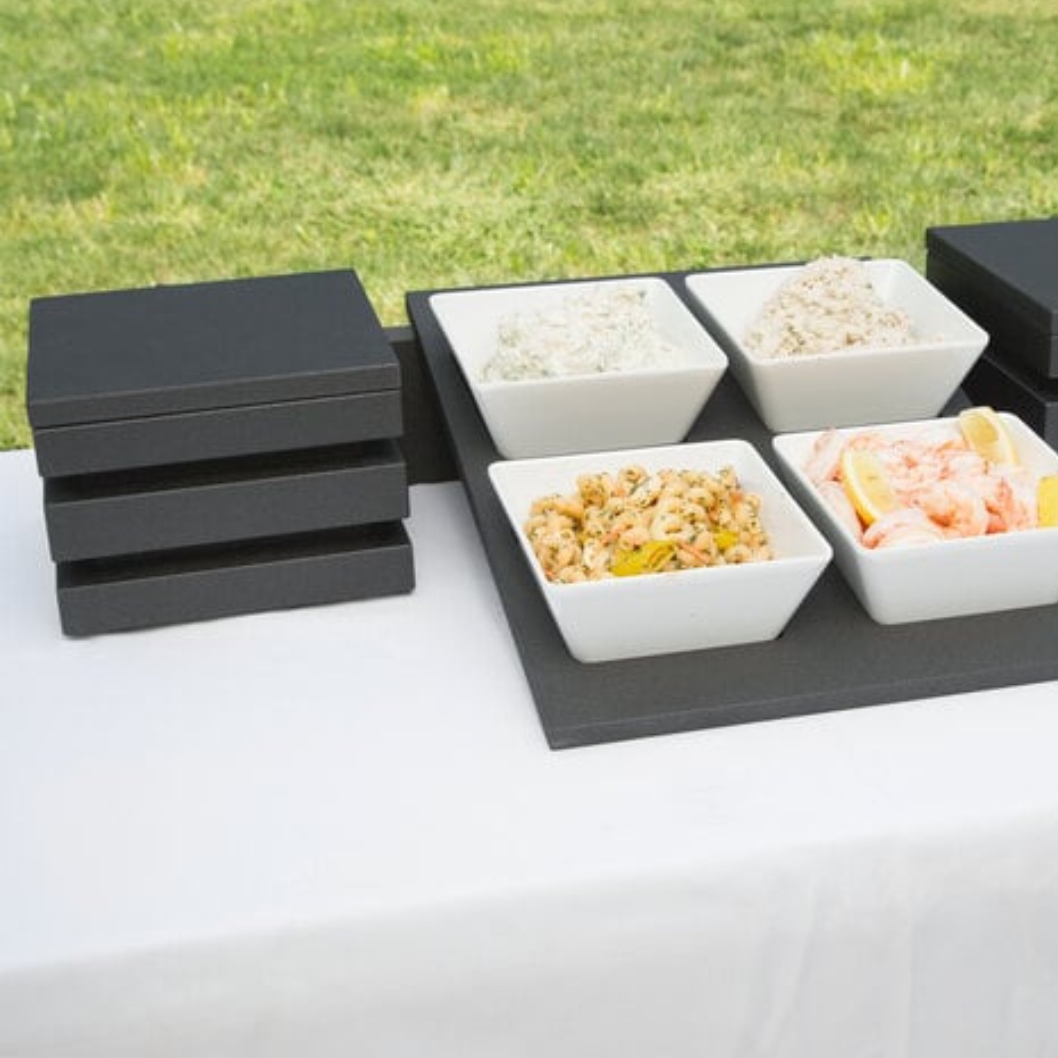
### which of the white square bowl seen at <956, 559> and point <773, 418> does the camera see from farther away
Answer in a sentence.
Between the white square bowl seen at <956, 559> and point <773, 418>, the more distant from the lens is point <773, 418>.

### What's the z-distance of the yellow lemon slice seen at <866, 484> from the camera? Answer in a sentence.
The z-distance from the camera to the yellow lemon slice seen at <866, 484> is 6.1 ft.

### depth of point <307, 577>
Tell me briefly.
The camera sees point <307, 577> at a depth of 6.2 ft.

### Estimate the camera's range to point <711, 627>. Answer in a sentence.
By my estimate, point <711, 627> is 5.8 ft from the camera.

